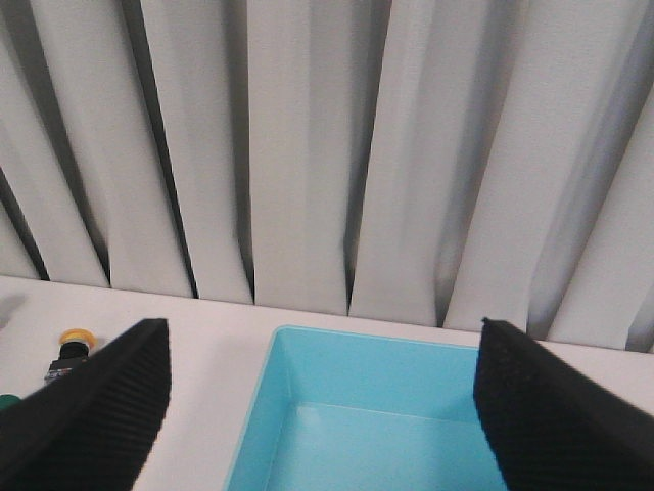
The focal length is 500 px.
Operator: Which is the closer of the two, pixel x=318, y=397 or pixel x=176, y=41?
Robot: Pixel x=176, y=41.
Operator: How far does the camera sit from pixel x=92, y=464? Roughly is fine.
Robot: About 0.08 m.
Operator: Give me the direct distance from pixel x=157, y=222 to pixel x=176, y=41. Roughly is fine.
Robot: About 0.23 m.
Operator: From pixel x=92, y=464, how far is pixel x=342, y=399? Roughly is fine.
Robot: About 0.48 m.
